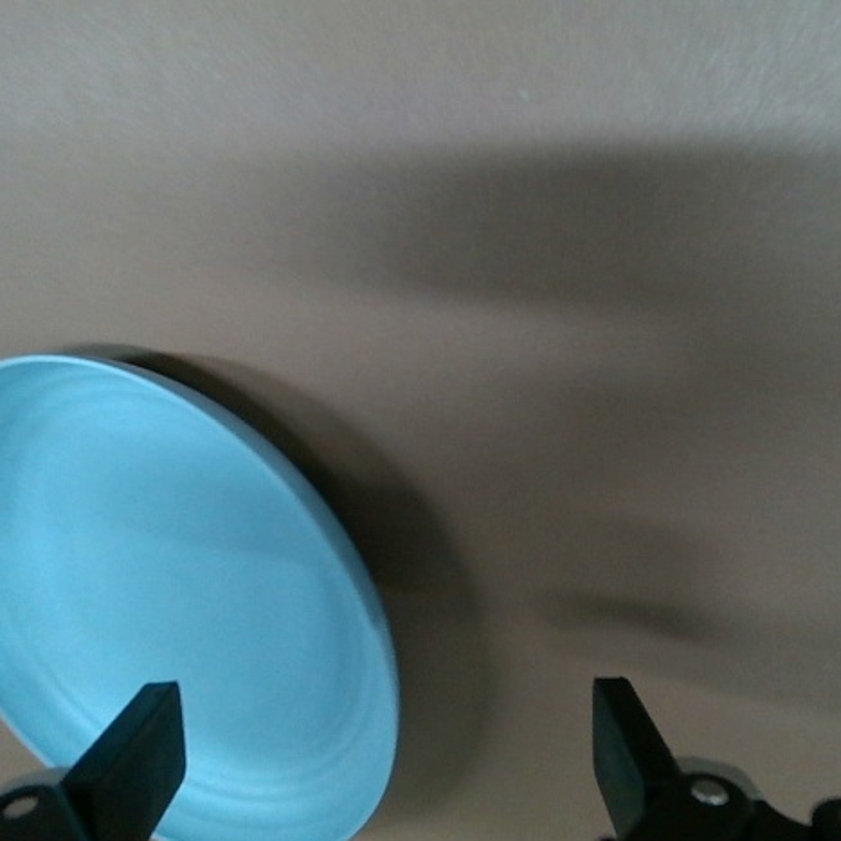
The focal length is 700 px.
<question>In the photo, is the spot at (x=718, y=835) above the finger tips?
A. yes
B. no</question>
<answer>B.</answer>
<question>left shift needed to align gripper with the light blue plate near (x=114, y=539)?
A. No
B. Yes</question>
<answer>B.</answer>
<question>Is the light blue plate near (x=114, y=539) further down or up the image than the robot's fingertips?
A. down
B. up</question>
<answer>B.</answer>
